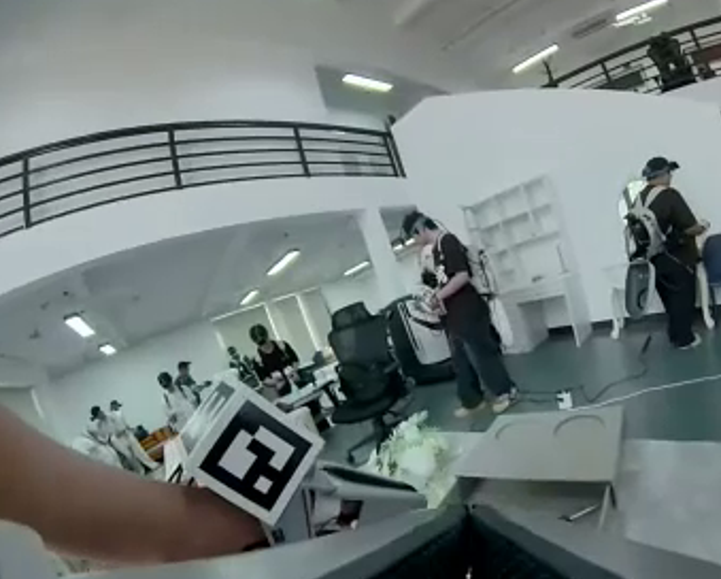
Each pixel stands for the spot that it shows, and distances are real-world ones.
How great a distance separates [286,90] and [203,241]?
7.624ft

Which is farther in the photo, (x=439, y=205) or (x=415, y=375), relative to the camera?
(x=439, y=205)

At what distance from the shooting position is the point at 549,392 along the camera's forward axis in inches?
81.98

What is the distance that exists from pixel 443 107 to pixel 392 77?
2275 mm

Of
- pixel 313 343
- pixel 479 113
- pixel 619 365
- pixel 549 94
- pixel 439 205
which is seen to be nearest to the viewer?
pixel 619 365

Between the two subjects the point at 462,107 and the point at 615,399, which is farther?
the point at 462,107

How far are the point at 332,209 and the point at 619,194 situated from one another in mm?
3233

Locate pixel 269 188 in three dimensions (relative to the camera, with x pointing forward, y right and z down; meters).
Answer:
(3.674, -1.021, -1.103)

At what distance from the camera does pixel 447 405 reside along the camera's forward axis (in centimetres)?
267.8

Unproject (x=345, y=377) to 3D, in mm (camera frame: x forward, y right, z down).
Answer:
(2384, -127, 647)

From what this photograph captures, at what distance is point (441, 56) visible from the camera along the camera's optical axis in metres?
6.29

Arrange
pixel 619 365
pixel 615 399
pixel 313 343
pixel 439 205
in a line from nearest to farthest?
pixel 615 399 < pixel 619 365 < pixel 439 205 < pixel 313 343

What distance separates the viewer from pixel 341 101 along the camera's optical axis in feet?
20.70

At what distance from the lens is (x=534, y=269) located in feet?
11.21

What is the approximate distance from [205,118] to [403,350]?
11.744 feet

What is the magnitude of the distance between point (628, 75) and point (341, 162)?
171.99 inches

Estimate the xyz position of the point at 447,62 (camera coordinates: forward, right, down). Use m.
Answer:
(6.369, 1.556, -5.040)

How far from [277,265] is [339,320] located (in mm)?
3133

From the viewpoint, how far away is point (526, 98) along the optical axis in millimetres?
3192

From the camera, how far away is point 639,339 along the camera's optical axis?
2.23 metres

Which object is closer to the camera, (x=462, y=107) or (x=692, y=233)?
(x=692, y=233)

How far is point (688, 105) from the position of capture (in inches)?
75.00

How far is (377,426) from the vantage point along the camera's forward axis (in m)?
2.33
